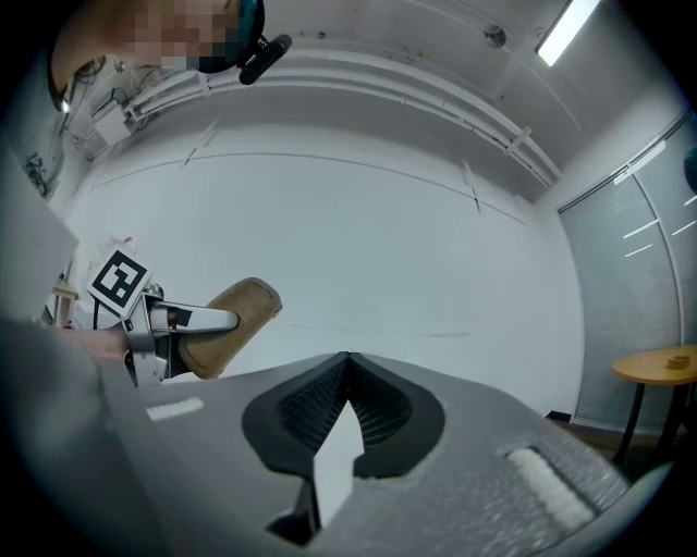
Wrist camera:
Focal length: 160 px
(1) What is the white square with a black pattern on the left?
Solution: A fiducial marker tag
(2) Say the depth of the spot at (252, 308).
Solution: 20.6 centimeters.
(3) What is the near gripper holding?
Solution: It is holding a thin, flat white piece between its black fingers.
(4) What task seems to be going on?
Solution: Handling objects with two grippers
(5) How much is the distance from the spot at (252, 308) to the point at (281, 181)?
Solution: 94.6 centimeters.
